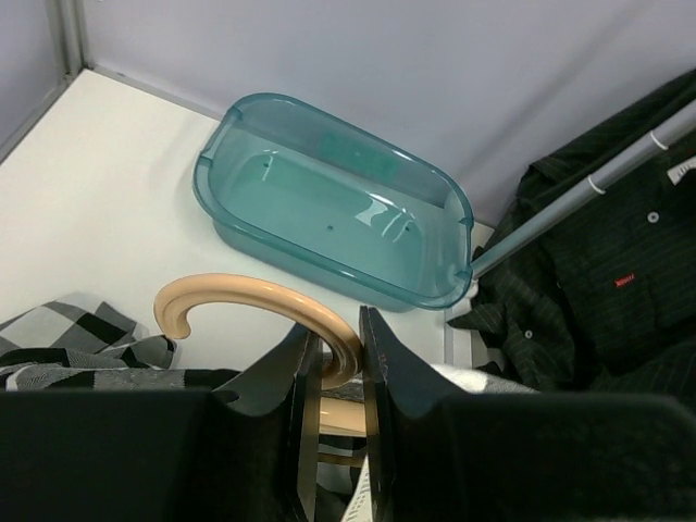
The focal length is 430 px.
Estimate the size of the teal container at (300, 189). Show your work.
True size: about 36.3 cm
Edges: (206, 146), (469, 266)
Size in pixels = sqrt((469 - 206)^2 + (266 - 146)^2) = 289 px
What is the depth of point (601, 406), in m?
0.033
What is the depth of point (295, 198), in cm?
61.3
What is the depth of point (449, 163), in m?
0.683
